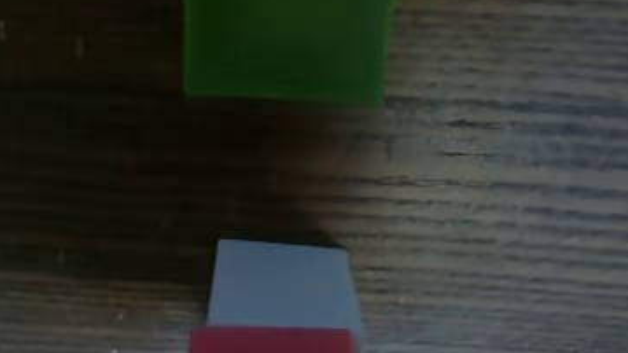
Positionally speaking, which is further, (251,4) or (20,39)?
(20,39)

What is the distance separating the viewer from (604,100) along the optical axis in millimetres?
106

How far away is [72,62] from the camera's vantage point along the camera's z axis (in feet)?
0.309

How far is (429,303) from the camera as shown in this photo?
12.2 centimetres

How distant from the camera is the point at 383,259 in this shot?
4.58 inches

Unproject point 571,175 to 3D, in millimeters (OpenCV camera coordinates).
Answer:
(48, 0, 112)

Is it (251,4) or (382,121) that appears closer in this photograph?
(251,4)

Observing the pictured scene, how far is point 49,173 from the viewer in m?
0.102

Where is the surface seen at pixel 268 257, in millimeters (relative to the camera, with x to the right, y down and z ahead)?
(-9, 16, 108)

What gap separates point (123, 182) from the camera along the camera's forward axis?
0.341 feet

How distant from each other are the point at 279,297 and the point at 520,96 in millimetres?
55

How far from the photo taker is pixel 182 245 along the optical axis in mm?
111

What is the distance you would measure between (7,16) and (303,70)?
54mm

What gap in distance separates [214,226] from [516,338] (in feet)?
0.236

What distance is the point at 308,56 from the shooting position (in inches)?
2.82

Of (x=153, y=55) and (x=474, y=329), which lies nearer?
(x=153, y=55)

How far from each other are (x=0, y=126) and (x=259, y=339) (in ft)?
0.197

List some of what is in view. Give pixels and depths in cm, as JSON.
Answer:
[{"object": "pale grey cube", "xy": [280, 285], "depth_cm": 10.2}]
